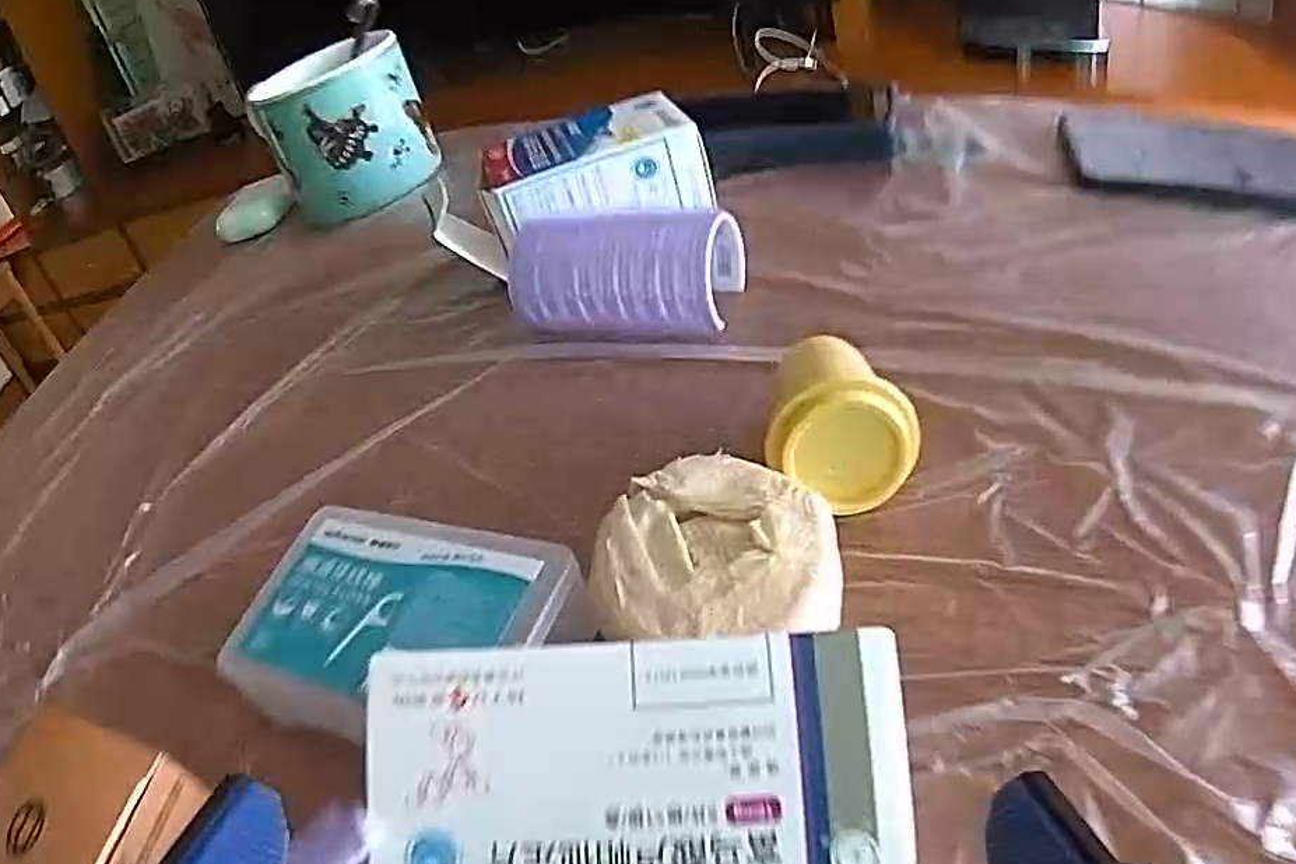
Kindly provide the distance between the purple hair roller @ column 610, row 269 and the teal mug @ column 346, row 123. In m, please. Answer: Just about 0.208 m.
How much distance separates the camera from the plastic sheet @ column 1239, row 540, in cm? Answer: I'd say 17.4 cm.
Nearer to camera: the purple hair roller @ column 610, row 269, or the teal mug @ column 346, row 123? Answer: The purple hair roller, it seems.
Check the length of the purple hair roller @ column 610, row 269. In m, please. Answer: 0.077 m, roughly.
